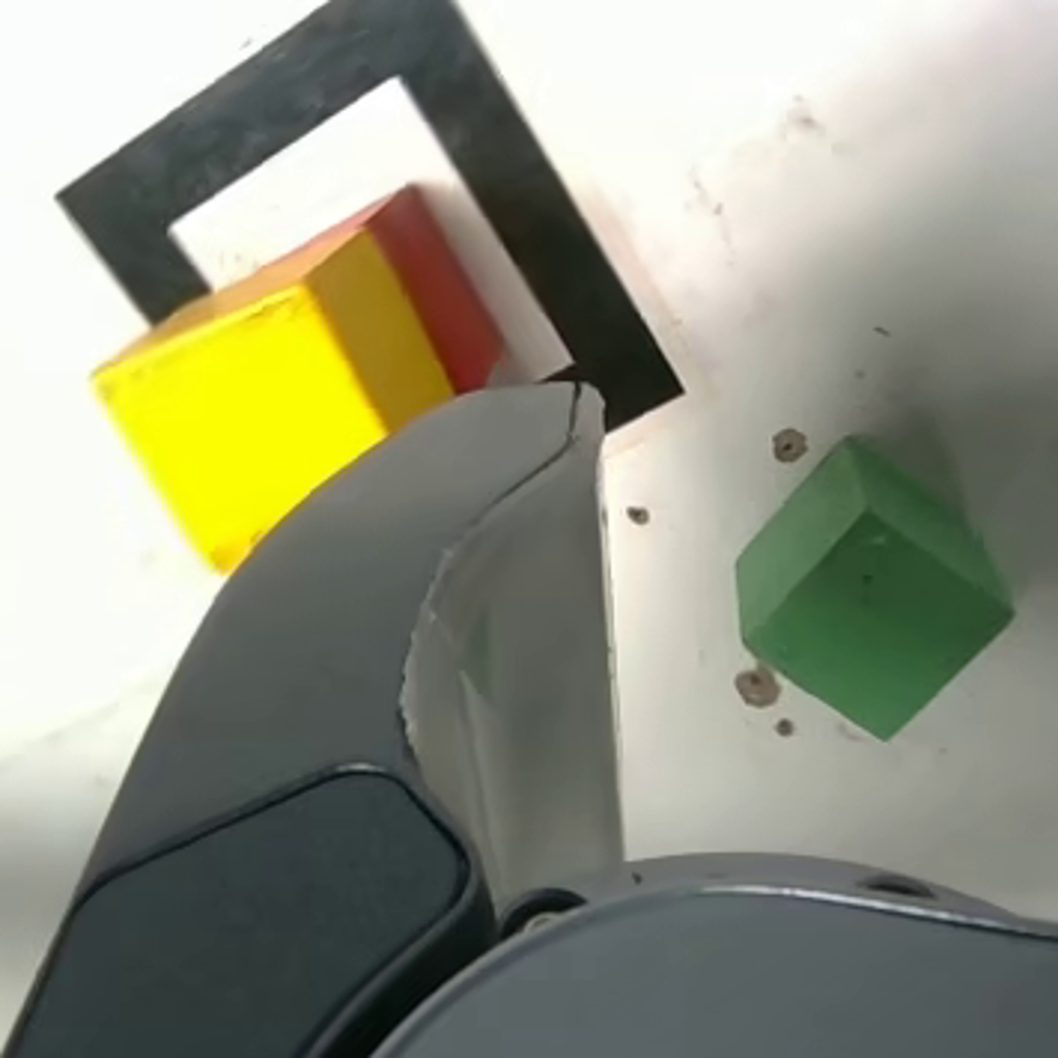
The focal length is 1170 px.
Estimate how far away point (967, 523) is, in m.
0.265
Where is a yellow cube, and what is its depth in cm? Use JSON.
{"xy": [254, 391], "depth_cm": 17.9}
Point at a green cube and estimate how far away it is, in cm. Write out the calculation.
Location: (871, 594)
Edge pixels: (778, 513), (954, 675)
Apparent size = sqrt((954 - 778)**2 + (675 - 513)**2) = 239 px
Actual size ~ 5.2 cm
Distance = focal length * actual size / apparent size = 1170 * 5.2 / 239 = 25.5 cm
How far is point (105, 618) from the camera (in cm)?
29.9
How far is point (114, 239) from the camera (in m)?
0.255
